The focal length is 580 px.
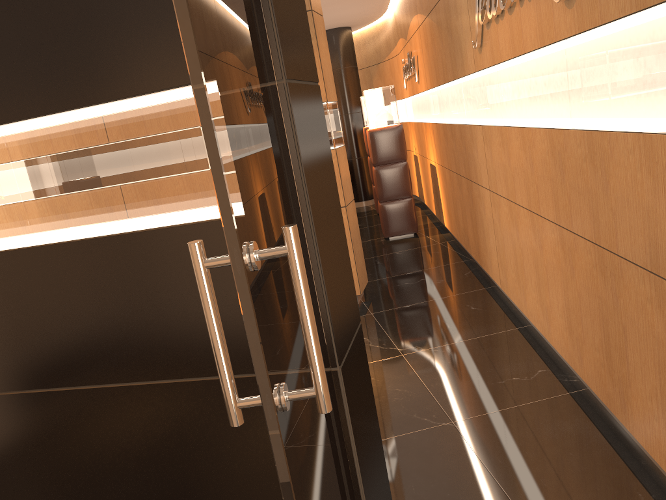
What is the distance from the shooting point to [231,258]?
32.9 inches

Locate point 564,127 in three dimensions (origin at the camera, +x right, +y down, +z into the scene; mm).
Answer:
(1116, -590, 2777)

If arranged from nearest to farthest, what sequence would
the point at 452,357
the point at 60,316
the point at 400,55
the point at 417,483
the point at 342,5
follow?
the point at 60,316, the point at 417,483, the point at 452,357, the point at 342,5, the point at 400,55

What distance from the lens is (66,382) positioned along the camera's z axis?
204 centimetres

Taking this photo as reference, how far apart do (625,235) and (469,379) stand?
156cm

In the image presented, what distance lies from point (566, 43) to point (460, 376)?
6.64ft

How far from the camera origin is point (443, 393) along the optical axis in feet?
11.3

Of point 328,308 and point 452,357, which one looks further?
point 452,357

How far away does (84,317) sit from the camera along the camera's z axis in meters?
1.95

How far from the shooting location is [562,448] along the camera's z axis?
108 inches

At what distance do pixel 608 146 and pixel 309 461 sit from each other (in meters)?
1.87

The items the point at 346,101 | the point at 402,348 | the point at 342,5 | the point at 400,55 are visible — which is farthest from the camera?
the point at 346,101

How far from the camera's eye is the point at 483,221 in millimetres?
5059

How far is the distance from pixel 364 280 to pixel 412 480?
2.93m

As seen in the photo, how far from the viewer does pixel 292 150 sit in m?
1.66

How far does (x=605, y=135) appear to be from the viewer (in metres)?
2.34

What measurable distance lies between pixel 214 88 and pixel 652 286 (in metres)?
1.93

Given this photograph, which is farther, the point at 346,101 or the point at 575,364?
the point at 346,101

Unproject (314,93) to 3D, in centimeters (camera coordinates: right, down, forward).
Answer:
(-6, -52, 191)

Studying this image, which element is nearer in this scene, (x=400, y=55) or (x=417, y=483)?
(x=417, y=483)

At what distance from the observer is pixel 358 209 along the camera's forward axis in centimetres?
1096

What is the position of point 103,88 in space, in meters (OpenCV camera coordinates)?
(-0.69, -0.48, 1.73)

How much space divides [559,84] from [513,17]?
0.74m
